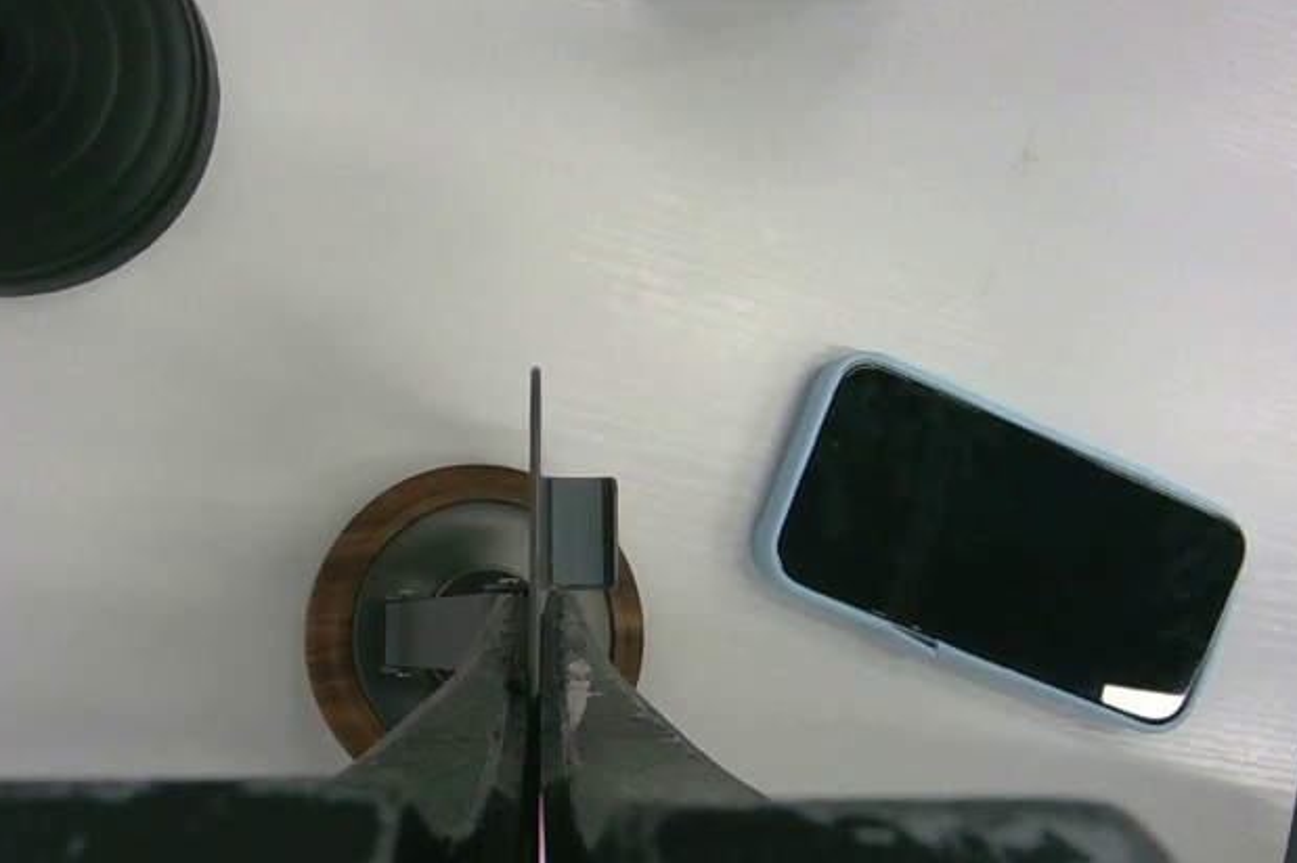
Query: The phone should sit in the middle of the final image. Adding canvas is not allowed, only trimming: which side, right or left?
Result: left
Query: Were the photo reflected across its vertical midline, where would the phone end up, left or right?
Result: left
